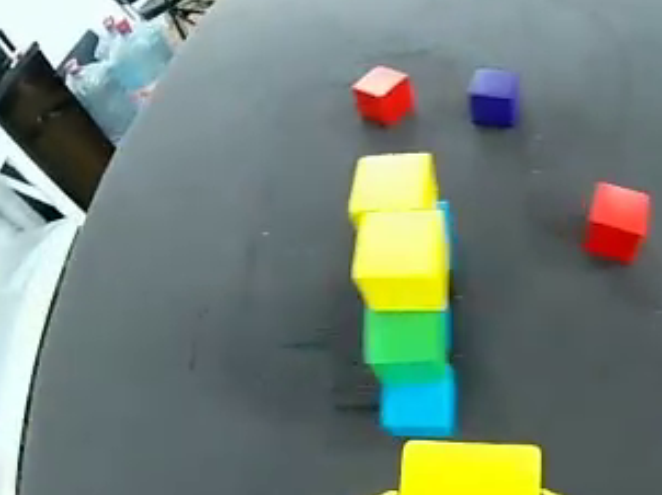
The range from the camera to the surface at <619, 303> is 21.7 centimetres.
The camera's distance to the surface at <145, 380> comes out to 29.3 centimetres.
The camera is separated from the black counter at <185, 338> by 29.8 centimetres.
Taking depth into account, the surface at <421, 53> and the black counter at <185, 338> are 30.3 centimetres apart.
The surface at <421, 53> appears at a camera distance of 38.8 centimetres.
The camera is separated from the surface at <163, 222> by 36.9 centimetres.
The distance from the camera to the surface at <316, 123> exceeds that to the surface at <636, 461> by 20.0 centimetres.
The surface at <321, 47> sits 44.2 centimetres from the camera.
